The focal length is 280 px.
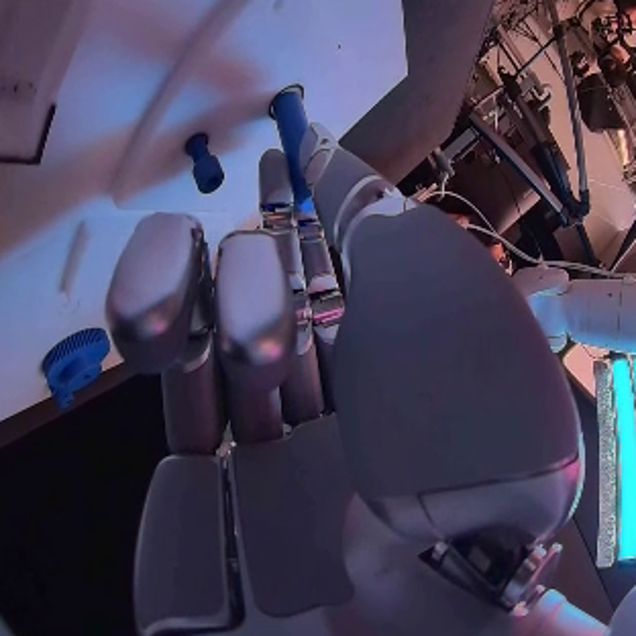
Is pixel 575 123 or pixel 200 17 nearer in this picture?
pixel 200 17

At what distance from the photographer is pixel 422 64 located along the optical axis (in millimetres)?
189

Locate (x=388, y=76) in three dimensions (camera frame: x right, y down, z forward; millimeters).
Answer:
(51, -152, 176)

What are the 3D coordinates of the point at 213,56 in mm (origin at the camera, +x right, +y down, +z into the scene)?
(-44, -75, 81)

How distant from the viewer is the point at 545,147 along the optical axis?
1.439 ft

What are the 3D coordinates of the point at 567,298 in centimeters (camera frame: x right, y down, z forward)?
(39.1, -0.5, 31.9)

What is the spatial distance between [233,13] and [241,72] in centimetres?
2.5

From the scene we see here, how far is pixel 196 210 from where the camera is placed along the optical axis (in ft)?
0.538

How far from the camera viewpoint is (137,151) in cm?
9.7

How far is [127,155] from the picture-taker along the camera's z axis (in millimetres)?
97

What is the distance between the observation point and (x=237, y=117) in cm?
11.8

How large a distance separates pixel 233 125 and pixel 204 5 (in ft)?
0.189

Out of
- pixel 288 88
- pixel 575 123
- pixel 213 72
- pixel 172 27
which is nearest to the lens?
pixel 172 27

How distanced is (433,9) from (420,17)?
0.012 metres

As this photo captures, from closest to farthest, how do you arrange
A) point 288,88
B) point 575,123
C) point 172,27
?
point 172,27 → point 288,88 → point 575,123

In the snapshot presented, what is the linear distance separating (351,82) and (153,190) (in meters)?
0.135

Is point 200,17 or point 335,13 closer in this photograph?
point 200,17

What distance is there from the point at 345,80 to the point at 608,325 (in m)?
0.448

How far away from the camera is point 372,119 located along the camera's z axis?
228 millimetres

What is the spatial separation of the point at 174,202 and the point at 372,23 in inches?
5.52

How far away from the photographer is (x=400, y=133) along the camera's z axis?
0.316 metres

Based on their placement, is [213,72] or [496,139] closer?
[213,72]

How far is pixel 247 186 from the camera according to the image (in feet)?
0.602
